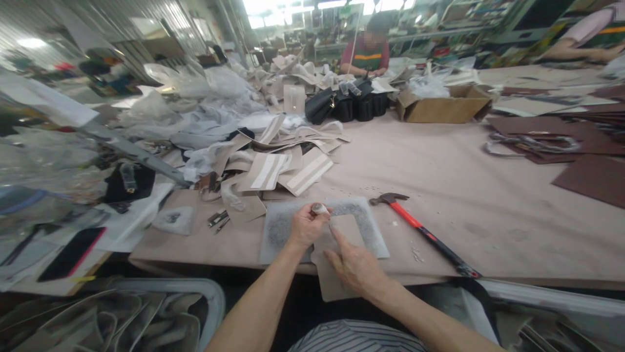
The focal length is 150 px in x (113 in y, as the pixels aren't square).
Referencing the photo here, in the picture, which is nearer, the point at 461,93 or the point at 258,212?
the point at 258,212

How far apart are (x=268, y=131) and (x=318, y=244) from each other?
2.134 feet

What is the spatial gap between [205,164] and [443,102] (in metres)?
1.053

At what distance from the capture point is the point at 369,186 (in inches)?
20.52

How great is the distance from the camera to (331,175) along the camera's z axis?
1.889 ft

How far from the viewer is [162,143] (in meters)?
0.744

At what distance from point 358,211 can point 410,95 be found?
0.758m

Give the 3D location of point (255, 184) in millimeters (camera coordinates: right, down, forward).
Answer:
(-151, 33, 469)

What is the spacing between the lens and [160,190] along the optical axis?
553 mm

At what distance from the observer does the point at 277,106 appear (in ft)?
2.940

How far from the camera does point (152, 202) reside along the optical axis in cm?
51.7

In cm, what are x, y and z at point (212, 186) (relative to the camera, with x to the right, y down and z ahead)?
(-35.3, 5.2, 58.7)

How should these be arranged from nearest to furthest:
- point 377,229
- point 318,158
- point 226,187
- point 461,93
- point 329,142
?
point 377,229 < point 226,187 < point 318,158 < point 329,142 < point 461,93

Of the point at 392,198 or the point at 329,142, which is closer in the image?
the point at 392,198

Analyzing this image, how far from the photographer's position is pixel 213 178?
0.615 meters

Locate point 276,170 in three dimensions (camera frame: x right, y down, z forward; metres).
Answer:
(-0.095, -0.024, 0.501)

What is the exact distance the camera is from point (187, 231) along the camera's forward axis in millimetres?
446

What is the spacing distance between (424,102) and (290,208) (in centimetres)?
82.4

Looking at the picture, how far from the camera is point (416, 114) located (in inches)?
29.11

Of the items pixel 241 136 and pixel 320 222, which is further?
pixel 241 136

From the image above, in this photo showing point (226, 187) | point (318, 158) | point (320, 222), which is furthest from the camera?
point (318, 158)

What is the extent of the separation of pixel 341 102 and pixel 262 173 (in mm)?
643

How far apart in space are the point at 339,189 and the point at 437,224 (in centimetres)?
27.8
